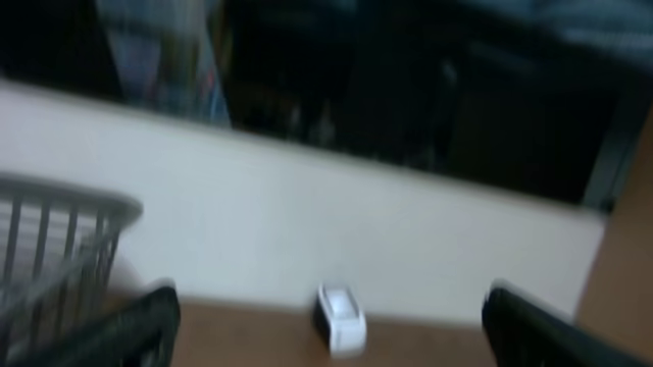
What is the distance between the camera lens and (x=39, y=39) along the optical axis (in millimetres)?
604

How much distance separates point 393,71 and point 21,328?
2.348 feet

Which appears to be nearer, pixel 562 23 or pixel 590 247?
pixel 562 23

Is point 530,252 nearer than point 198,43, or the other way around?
point 198,43

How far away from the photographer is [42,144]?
24.40 inches

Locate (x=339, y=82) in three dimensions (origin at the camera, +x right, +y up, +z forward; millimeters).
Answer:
(22, 222, 721)

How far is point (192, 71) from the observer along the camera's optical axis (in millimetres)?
663

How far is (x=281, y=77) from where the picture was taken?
0.698 meters

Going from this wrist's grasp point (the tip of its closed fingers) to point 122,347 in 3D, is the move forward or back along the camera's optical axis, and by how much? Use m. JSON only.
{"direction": "back", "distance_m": 0.025}

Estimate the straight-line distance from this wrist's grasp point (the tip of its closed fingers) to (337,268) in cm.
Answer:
73.4

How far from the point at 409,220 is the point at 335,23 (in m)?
0.482

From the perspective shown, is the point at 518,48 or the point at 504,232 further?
the point at 504,232

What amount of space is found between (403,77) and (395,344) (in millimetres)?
606

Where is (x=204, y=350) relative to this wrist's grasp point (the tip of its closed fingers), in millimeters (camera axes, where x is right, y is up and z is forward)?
(-227, -270, 506)

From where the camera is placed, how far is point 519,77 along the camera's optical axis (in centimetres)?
80.0

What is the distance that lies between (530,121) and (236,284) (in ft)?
2.710

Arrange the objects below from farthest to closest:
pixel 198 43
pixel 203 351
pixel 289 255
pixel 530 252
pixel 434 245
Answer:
pixel 530 252, pixel 434 245, pixel 289 255, pixel 198 43, pixel 203 351

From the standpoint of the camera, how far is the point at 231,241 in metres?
0.738

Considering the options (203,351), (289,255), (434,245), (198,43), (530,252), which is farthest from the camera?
(530,252)

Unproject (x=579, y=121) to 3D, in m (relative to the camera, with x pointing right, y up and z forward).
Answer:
(0.656, 0.164, 0.861)

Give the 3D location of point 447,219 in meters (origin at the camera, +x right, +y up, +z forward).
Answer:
(0.300, -0.091, 0.840)

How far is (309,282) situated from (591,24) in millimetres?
933

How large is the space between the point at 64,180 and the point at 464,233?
908mm

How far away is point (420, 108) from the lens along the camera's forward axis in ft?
2.526

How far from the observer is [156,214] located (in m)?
0.690

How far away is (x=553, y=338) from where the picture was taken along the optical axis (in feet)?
0.218

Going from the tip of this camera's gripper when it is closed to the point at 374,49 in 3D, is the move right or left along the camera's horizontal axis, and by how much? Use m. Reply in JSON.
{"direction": "right", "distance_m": 0.101}
